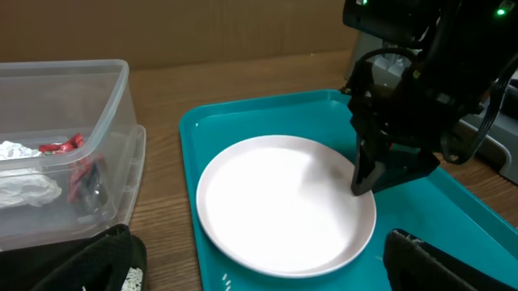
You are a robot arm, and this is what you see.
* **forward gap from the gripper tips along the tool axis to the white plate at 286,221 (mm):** 137
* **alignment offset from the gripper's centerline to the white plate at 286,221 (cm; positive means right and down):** (2.8, 11.5)
